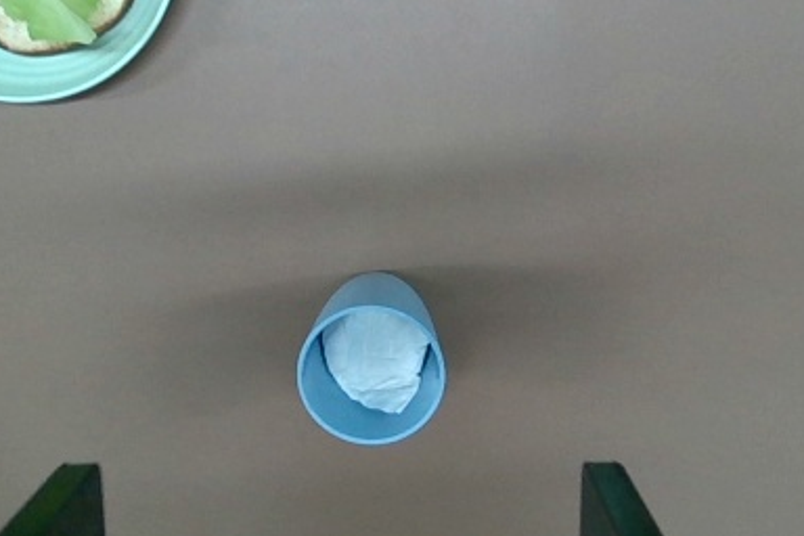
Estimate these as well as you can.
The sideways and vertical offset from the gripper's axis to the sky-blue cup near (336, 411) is 2.4 cm to the left and 9.7 cm down.
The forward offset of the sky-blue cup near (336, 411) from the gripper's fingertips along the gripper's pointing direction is 28.5 cm.
